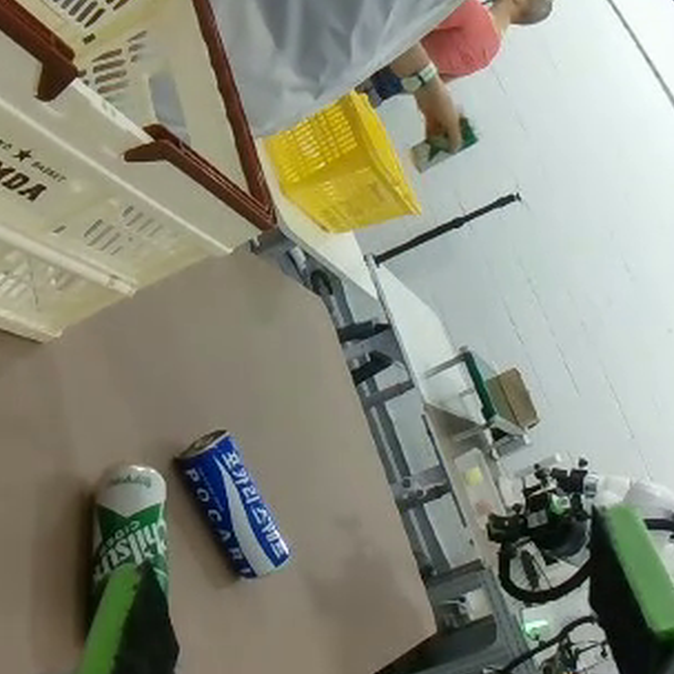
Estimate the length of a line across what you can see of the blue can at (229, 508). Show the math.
True size ≈ 5.2 cm
Edge pixels: (207, 520), (258, 493)
Size in pixels = √((258 − 207)² + (520 − 493)²) = 58 px
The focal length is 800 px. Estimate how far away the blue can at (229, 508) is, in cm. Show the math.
Distance = focal length × true size / size in pixels = 800 × 5.2 / 58 = 71.7 cm
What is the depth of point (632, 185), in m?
4.468
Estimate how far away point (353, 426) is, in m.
1.249
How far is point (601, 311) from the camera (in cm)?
443.9
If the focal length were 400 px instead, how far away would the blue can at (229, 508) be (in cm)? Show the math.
Distance = focal length × true size / size in pixels = 400 × 5.2 / 58 = 35.9 cm
